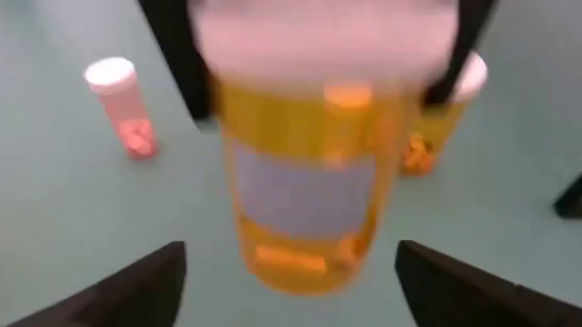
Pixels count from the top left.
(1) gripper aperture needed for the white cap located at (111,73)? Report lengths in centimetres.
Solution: about 2.6 cm
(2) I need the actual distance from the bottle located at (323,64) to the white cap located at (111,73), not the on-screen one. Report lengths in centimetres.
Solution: about 16.6 cm
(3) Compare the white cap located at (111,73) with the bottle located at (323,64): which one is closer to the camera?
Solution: the bottle
